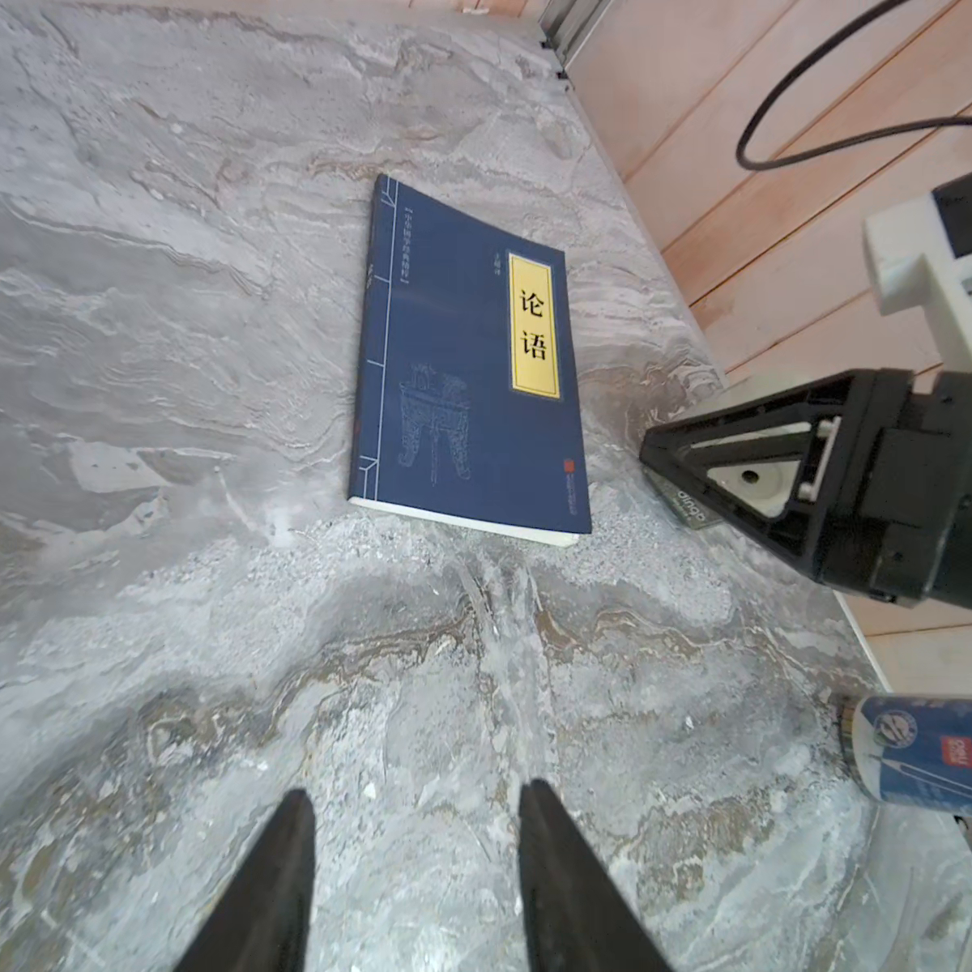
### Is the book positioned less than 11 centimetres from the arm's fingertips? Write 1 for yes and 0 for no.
0

